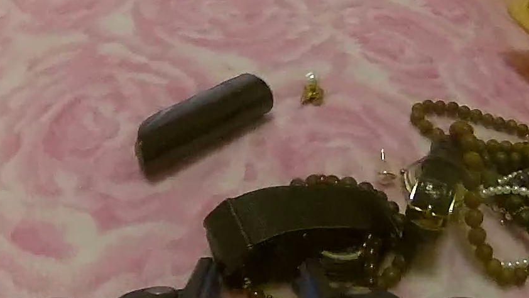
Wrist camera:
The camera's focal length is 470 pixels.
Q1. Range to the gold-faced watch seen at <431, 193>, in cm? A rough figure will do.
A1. 16 centimetres

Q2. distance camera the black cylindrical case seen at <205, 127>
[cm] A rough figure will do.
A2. 21 centimetres

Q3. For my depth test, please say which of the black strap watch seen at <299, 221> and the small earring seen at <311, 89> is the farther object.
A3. The small earring

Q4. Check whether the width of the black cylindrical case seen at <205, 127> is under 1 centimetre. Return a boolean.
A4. False

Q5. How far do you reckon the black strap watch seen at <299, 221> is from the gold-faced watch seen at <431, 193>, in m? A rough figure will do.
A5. 0.05 metres

